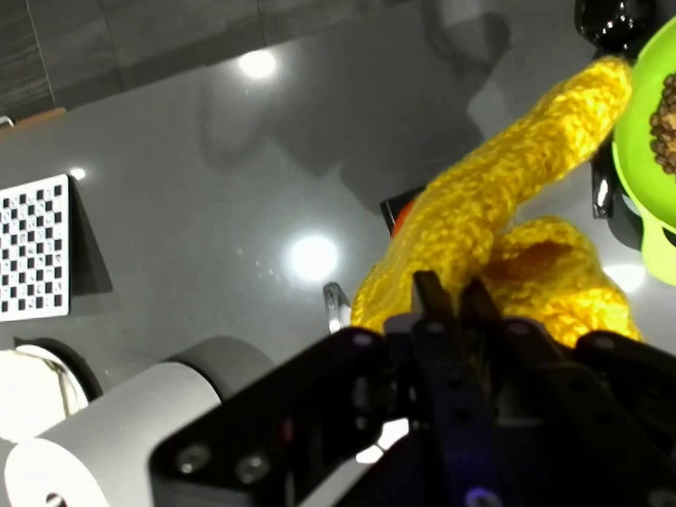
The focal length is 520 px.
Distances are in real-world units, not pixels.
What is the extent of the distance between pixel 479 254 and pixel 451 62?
1.339 feet

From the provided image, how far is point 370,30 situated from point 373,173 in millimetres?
150

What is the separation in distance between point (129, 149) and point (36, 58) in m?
1.72

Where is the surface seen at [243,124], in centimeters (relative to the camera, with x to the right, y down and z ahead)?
(-11.5, -15.7, 63.6)

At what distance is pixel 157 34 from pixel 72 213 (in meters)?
1.23

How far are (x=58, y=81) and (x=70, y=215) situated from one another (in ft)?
5.10

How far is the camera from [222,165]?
0.66 metres

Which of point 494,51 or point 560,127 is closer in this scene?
point 560,127

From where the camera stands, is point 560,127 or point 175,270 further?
point 175,270

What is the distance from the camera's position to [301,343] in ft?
2.21

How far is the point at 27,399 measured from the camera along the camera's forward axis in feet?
2.86

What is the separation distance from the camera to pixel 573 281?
0.18 metres

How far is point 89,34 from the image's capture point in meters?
1.92

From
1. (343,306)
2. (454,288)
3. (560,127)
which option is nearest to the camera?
(454,288)

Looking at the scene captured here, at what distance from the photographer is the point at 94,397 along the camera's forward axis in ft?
2.87

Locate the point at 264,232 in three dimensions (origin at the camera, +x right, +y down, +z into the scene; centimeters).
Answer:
(-9.3, -2.7, 65.8)

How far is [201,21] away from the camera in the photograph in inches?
66.87

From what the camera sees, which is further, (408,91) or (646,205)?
(408,91)

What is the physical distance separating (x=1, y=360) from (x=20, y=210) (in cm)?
26.3

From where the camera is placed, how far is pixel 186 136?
26.56 inches

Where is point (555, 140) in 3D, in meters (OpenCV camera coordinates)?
(0.085, -0.044, 0.199)

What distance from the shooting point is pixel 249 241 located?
67.1 centimetres

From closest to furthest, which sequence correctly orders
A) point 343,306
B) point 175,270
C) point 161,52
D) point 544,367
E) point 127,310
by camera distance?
point 544,367 → point 343,306 → point 175,270 → point 127,310 → point 161,52
